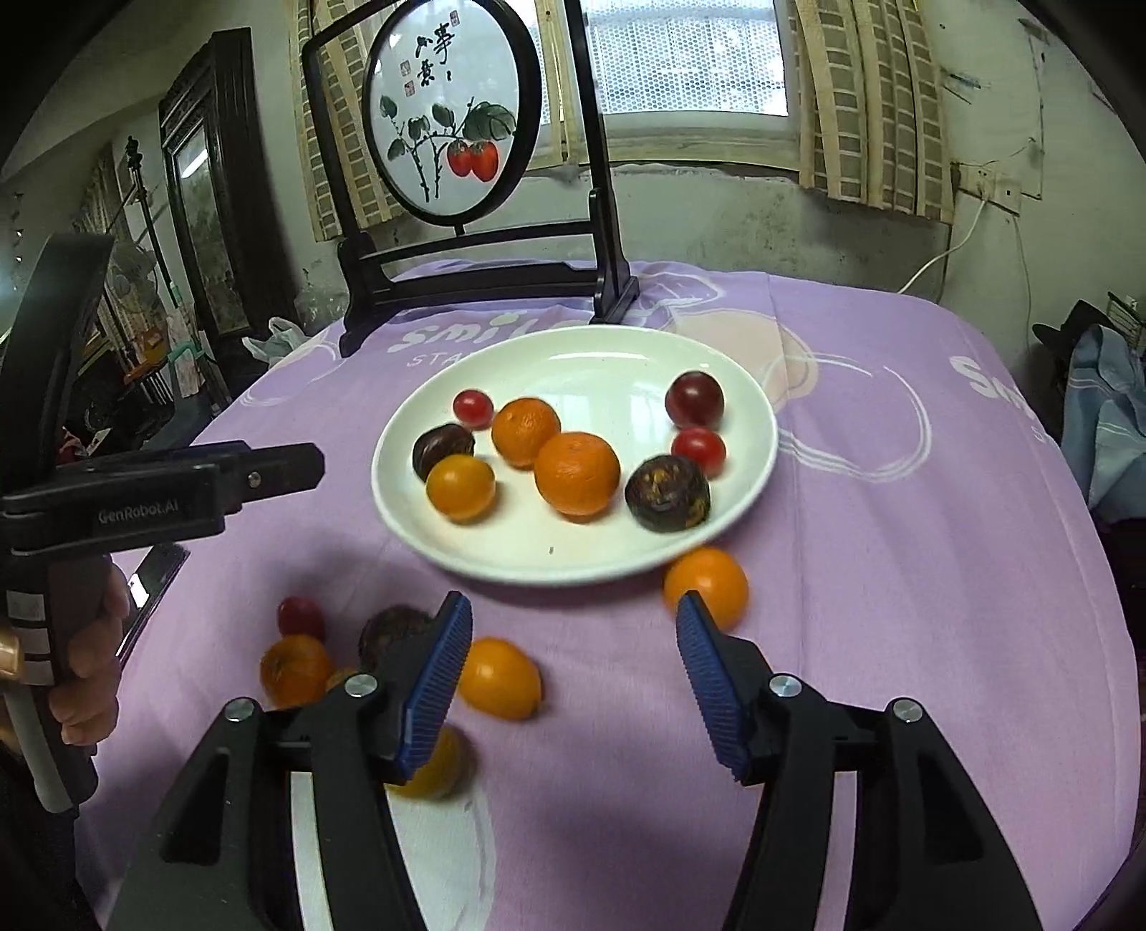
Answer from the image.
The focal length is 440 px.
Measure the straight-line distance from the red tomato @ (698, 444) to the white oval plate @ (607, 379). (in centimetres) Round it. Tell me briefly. As the crow flies, the red tomato @ (698, 444) to the white oval plate @ (607, 379) is 12 centimetres.
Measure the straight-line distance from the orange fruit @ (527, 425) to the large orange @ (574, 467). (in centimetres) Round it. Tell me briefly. As the crow flies, the orange fruit @ (527, 425) to the large orange @ (574, 467) is 5 centimetres.
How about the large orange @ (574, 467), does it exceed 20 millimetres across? Yep.
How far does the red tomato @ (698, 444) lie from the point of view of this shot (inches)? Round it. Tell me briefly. The range from the camera to the red tomato @ (698, 444) is 9 inches.
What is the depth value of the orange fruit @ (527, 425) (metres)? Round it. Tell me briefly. From where the picture was taken, the orange fruit @ (527, 425) is about 0.26 metres away.
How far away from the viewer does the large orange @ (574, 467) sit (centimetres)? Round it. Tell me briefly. Along the camera's viewing axis, the large orange @ (574, 467) is 22 centimetres out.
